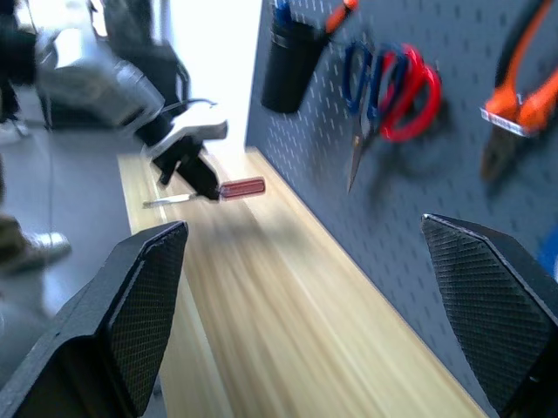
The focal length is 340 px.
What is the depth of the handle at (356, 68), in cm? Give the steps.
True size ~ 7.7 cm
Edge pixels: (351, 112), (360, 43)
Size in pixels = sqrt((360 - 351)**2 + (112 - 43)**2) = 70 px
Depth = focal length * true size / size in pixels = 340 * 7.7 / 70 = 37.4 cm
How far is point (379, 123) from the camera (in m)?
0.356
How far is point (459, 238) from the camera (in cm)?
8.4
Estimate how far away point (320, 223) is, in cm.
56.7
